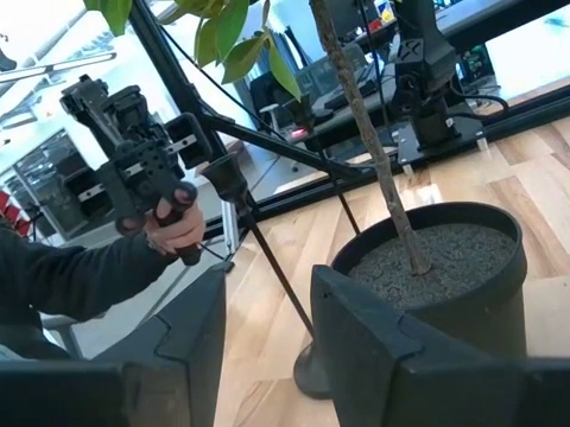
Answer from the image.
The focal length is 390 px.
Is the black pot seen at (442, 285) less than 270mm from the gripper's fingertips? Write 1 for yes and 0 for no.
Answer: 1
